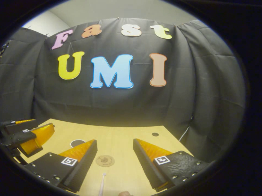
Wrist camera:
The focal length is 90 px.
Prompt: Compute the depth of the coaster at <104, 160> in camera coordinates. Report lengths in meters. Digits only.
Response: 0.290

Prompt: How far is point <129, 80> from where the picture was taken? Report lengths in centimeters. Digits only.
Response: 65.1

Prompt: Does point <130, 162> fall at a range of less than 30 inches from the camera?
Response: yes

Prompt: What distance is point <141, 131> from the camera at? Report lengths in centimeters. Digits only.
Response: 63.0

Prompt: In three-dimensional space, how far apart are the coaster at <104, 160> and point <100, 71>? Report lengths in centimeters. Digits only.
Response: 67.4

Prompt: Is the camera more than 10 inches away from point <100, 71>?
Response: yes

